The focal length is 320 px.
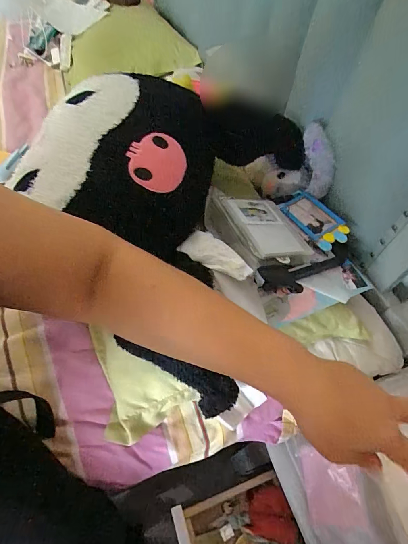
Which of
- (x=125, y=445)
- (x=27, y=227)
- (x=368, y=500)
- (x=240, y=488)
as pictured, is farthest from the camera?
(x=240, y=488)

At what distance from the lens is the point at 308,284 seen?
21.11 inches

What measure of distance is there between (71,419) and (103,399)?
5.1cm

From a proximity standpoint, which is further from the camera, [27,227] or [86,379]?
[86,379]

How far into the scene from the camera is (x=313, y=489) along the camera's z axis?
0.454 metres

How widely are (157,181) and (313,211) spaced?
0.323 metres

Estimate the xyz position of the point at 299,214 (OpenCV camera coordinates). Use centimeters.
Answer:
(18.2, -10.9, 60.6)

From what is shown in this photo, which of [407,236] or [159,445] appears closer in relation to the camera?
[159,445]

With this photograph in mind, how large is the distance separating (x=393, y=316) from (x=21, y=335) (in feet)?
2.236

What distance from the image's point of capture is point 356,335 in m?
0.568

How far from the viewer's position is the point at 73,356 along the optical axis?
53.5cm

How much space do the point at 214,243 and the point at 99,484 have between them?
39.2cm

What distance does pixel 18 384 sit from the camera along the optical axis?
1.638 ft

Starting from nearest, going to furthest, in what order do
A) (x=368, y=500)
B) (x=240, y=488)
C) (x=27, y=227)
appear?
(x=27, y=227), (x=368, y=500), (x=240, y=488)

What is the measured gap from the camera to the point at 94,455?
0.461 metres

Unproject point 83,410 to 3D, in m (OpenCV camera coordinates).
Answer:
(-0.185, 0.213, 0.487)

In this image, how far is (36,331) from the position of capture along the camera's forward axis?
0.558m

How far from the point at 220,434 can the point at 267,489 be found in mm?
191

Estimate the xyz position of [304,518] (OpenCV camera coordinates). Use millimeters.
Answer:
(152, 374, 484)

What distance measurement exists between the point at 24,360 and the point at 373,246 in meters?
0.657

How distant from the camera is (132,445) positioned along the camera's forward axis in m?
0.468

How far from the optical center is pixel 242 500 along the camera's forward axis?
1.936ft
